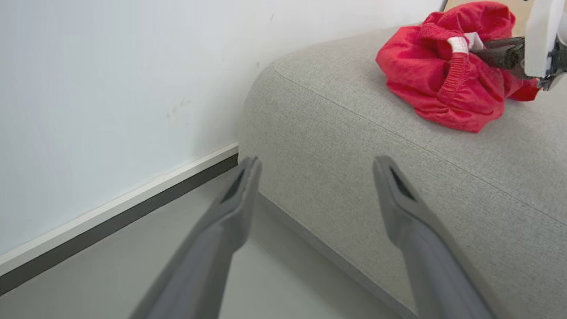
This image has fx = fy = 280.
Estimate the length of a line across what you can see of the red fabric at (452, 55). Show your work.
Physical size ≈ 15.9 cm
Edges: (432, 13), (485, 123)
Apparent size = √((485 - 432)² + (123 - 13)²) = 122 px
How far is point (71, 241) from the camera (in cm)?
44.2
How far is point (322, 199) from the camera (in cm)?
40.6
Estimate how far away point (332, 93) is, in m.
0.39
